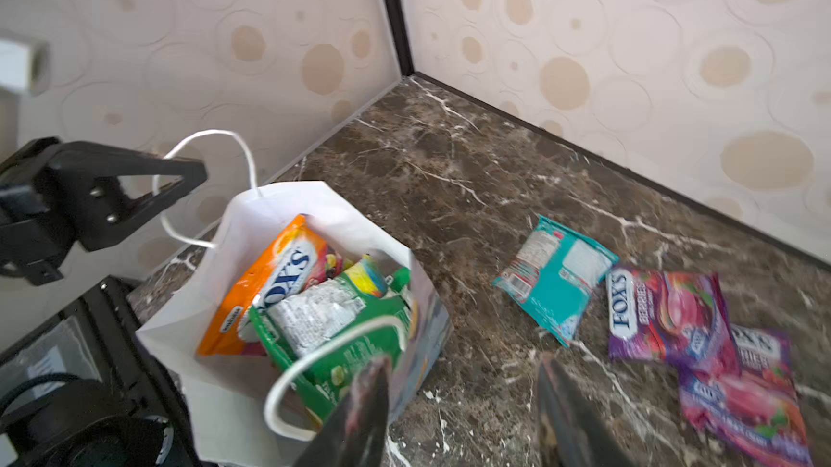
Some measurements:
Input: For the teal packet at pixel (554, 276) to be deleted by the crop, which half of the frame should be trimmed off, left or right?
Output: right
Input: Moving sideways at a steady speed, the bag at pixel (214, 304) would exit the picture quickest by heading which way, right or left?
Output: left
